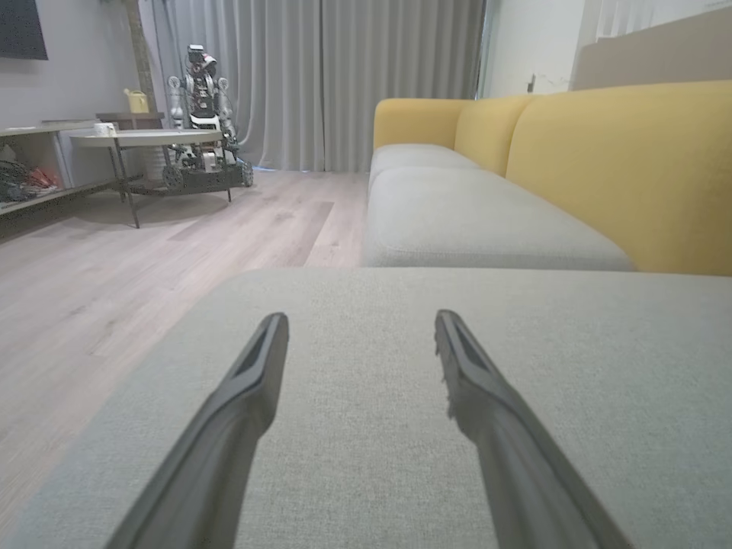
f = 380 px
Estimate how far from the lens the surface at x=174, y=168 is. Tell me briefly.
Close to 2.62 metres.
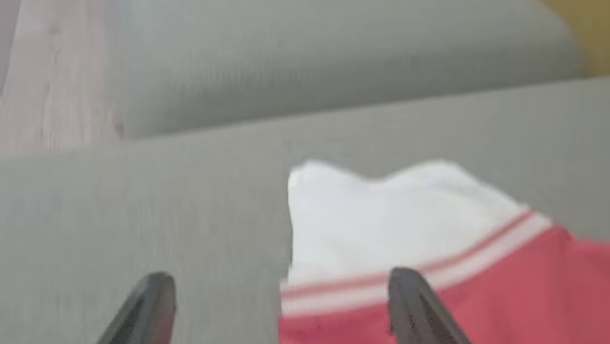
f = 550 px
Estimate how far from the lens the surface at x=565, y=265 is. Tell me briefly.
Close to 0.30 metres.
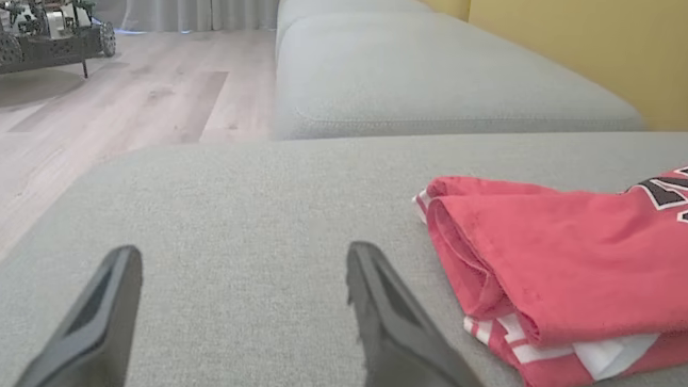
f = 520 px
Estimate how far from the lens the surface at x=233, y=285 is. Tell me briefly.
Close to 0.35 metres.
